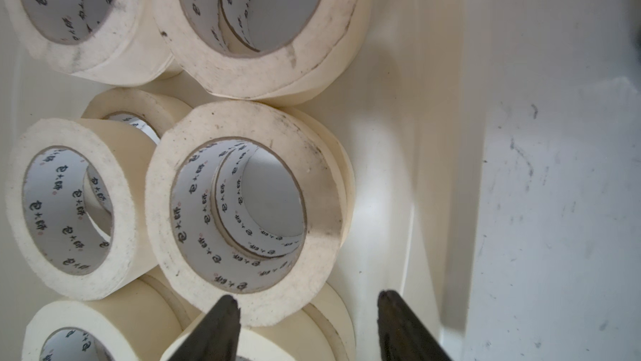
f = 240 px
> teleop check: sideways distance from claw to the cream art tape seen at (x=79, y=8), in cm?
16.7 cm left
> Vertical offset of the cream art tape seen at (x=79, y=8) w.r.t. gripper axis, tool frame. Answer in cm.
11.0 cm up
